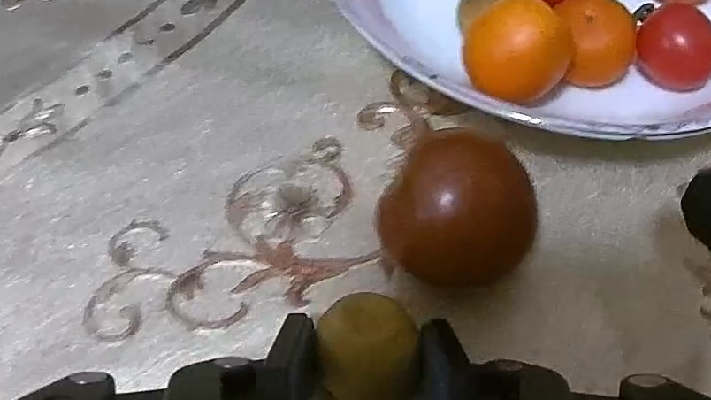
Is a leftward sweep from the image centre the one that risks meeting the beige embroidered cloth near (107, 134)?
yes

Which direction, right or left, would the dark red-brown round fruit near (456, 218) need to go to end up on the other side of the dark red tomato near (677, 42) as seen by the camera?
right

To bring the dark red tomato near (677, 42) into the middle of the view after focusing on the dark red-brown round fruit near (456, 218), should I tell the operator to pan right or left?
right

